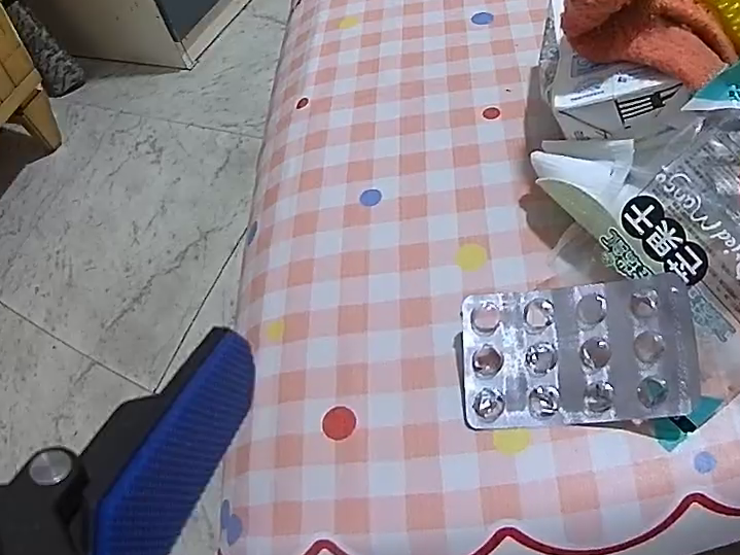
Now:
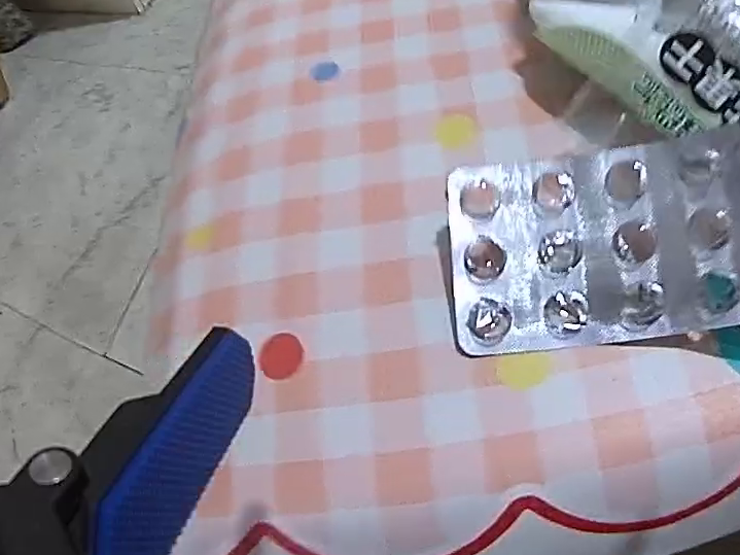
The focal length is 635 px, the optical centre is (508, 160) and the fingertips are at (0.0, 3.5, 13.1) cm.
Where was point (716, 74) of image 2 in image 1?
[662, 231]
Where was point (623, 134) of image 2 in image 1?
[594, 271]
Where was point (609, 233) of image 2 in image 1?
[577, 346]
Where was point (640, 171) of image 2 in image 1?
[601, 302]
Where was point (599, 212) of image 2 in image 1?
[571, 331]
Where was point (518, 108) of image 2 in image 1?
[520, 239]
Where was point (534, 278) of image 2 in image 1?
[522, 376]
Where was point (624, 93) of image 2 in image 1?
[598, 237]
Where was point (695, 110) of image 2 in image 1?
[644, 258]
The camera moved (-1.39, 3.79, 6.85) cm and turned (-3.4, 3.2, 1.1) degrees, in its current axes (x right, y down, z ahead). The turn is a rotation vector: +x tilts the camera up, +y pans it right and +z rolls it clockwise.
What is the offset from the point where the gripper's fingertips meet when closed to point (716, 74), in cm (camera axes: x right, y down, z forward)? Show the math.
Match in image 1: (662, 231)
Lens distortion: small
With the camera's turn undone = (662, 231) rotated by (3.4, -3.2, -1.1) degrees = (625, 190)
Parallax in y = 190 − 74 = 116 px
Pixels from centre = 190 − 160 = 30 px
Depth = (focal length × move down − pixels from centre × move ahead) / parallax = (635 × 3.79 − 30 × 6.85) / 116 = (2406.65 − 205.5) / 116 = 2201.15 / 116 = 19.0 cm
Right of the camera ≈ 6.5 cm
Down from the camera ≈ -2.7 cm
Offset = (right, down, depth) − fingertips = (6.5, -2.7, 19.0) − (0.0, 3.5, 13.1) = (6.5, -6.2, 5.9) cm
Between the fingers? no
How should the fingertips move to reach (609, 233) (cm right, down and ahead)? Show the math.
Match in image 1: (577, 346)
Lens distortion: too large to triangulate
Estimated depth ≈ 18.2 cm
Right of the camera = (x − centre x) × depth / focal length = (609 − 508) × 18.2 / 635 = 2.9 cm
Down from the camera = (y − centre y) × depth / focal length = (233 − 160) × 18.2 / 635 = 2.1 cm
Offset = (right, down, depth) − fingertips = (2.9, 2.1, 18.2) − (0.0, 3.5, 13.1) = (2.9, -1.4, 5.1) cm
Between the fingers? no
